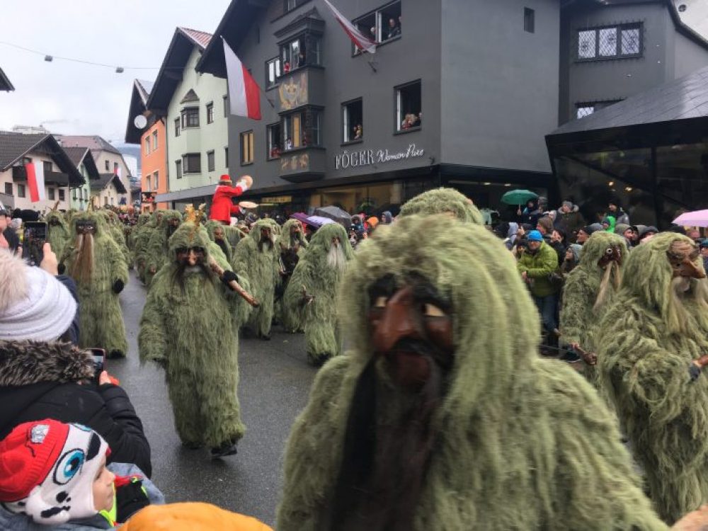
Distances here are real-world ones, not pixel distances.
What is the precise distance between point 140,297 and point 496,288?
43.9 ft

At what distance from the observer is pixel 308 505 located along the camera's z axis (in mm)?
1525

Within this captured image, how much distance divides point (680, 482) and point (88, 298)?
6.54 m

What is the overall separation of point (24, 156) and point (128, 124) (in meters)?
13.9

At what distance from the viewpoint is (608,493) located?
131 cm

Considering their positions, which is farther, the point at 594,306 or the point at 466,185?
the point at 466,185

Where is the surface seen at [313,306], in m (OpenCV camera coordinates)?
(-0.52, 0.53, 7.45)

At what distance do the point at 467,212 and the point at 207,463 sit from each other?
9.30 feet

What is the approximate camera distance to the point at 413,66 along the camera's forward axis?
57.3 ft

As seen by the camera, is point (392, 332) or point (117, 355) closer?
point (392, 332)

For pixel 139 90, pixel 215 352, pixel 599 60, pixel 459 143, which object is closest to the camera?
pixel 215 352

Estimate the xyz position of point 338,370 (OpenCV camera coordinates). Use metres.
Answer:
(-0.04, 0.30, 1.62)

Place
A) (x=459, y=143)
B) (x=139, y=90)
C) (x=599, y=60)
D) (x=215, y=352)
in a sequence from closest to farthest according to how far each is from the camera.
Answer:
(x=215, y=352) < (x=459, y=143) < (x=599, y=60) < (x=139, y=90)

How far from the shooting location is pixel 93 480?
1671mm

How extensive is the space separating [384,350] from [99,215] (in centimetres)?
689

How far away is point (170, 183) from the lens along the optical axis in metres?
36.7

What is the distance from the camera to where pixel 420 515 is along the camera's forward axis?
4.25 ft

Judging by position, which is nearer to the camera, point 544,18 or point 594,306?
point 594,306

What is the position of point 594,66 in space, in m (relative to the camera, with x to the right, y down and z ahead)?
(8.63, -7.13, 20.38)

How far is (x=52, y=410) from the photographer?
1.76 metres

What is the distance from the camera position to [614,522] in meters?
1.28

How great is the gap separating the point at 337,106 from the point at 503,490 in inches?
808

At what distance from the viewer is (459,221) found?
4.65ft
